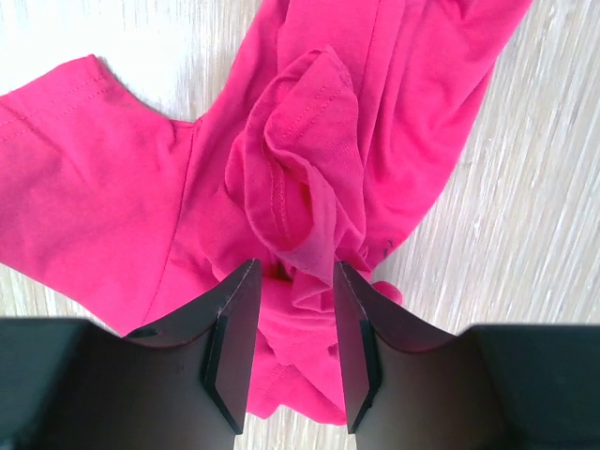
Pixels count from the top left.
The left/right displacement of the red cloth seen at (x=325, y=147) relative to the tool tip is 16 mm to the right.
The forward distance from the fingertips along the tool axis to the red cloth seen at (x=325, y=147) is 89 mm.
